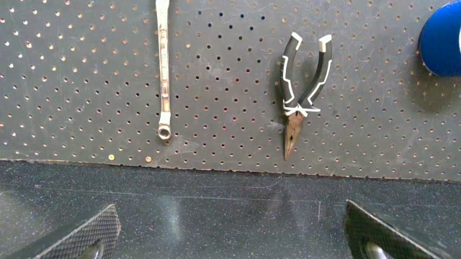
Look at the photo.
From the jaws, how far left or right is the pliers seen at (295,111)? Right 7.2 cm.
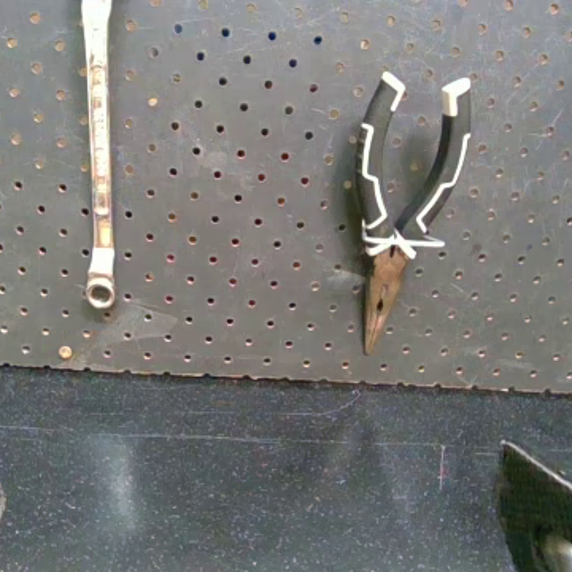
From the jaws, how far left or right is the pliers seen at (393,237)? Right 7.4 cm.
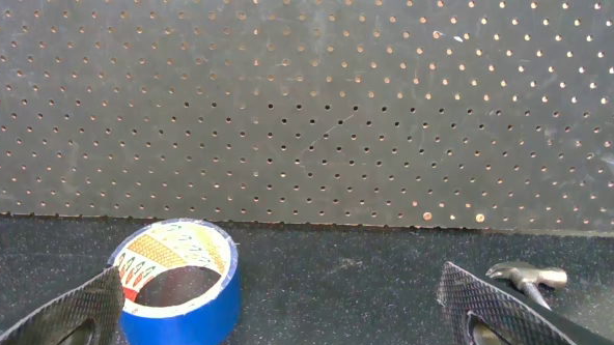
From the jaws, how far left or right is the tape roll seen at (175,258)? Left 9.1 cm.
